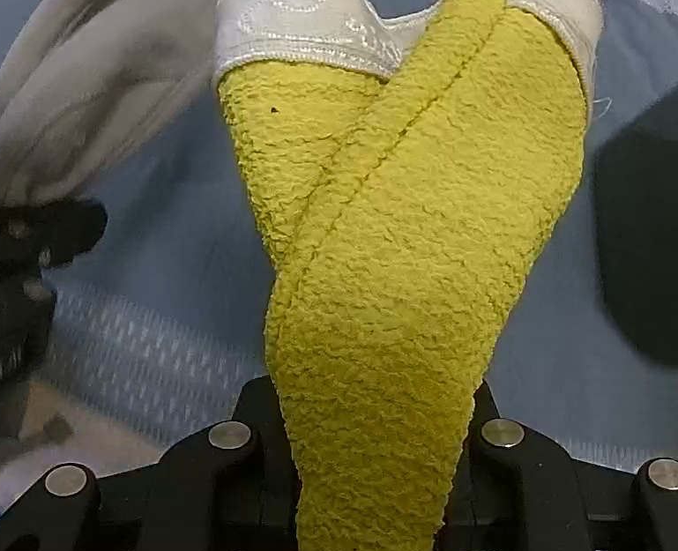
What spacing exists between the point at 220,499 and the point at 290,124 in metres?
0.07

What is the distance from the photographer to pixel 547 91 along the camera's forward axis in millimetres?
95

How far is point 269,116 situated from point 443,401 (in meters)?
0.06

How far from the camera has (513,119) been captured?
0.09 meters

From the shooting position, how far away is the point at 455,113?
0.292 ft

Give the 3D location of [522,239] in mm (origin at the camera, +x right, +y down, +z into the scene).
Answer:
(30, -5, 87)

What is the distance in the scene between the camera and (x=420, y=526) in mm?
71

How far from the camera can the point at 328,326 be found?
0.257ft

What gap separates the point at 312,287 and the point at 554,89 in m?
0.06

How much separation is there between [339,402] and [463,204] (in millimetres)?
36

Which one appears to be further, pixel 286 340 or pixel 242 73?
pixel 242 73

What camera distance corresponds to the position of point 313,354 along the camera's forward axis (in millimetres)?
78

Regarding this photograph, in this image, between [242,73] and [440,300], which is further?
[242,73]

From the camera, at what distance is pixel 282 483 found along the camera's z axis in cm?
7.7

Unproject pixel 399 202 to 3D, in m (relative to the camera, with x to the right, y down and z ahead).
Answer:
(0.009, -0.011, 0.083)

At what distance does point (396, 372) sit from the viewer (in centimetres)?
7.5

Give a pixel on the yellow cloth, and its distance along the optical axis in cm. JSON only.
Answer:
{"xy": [407, 207], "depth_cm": 8.3}

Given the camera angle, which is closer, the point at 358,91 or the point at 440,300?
the point at 440,300
